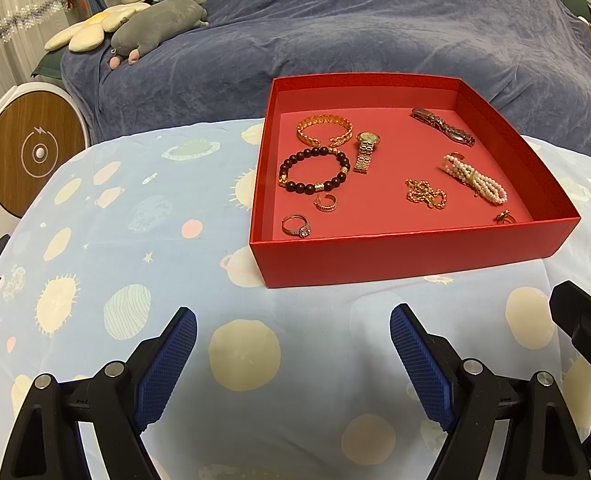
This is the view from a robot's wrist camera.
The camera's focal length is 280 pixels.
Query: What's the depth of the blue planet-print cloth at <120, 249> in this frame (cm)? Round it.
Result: 22 centimeters
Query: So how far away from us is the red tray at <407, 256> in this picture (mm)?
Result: 155 millimeters
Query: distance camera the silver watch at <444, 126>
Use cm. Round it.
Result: 27 centimeters
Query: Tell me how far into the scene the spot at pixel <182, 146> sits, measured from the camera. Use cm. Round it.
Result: 31 centimeters
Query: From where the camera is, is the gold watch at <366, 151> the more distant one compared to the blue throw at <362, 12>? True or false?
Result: False
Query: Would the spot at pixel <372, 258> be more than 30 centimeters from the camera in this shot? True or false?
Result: False
